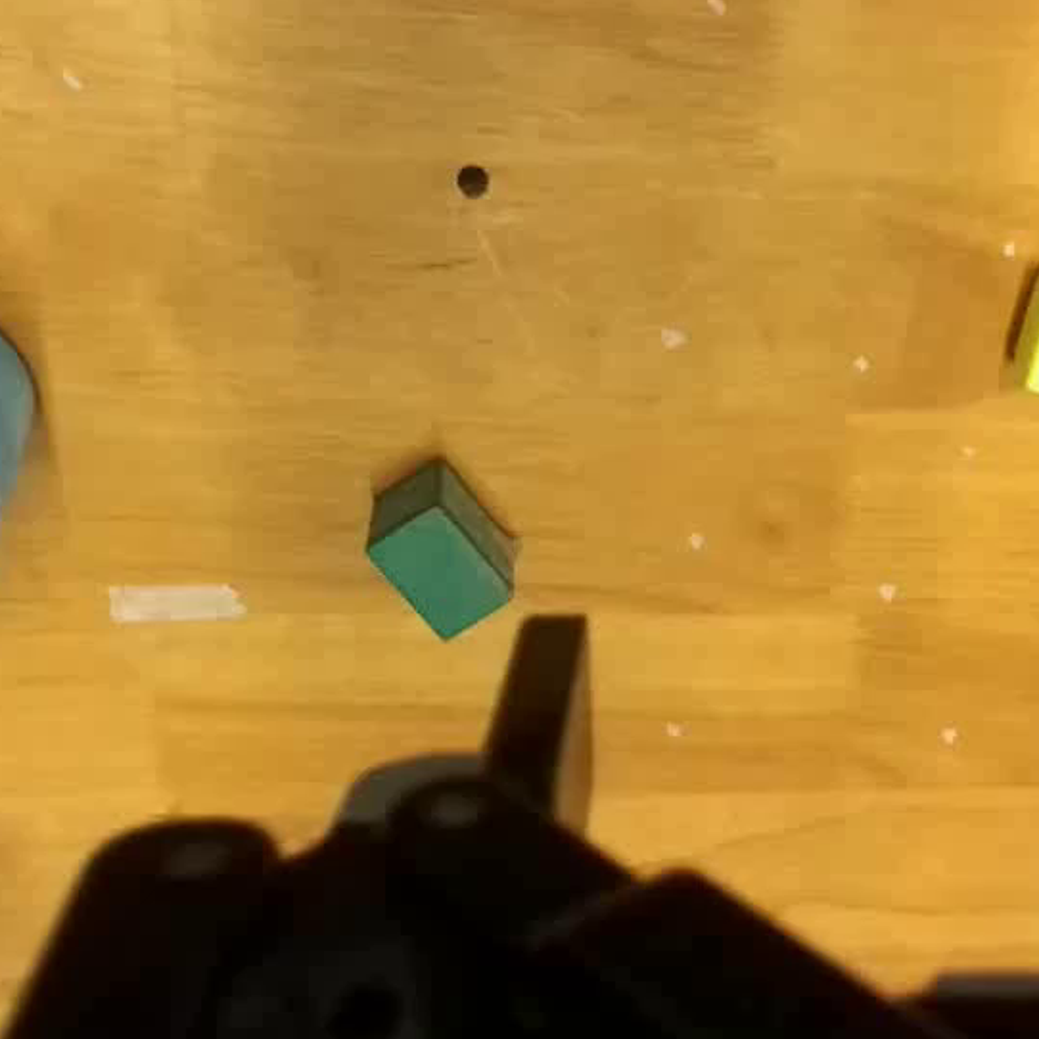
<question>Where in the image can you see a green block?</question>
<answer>(438, 554)</answer>
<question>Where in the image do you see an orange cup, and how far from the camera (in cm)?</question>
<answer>There isn't an orange cup in this view.</answer>
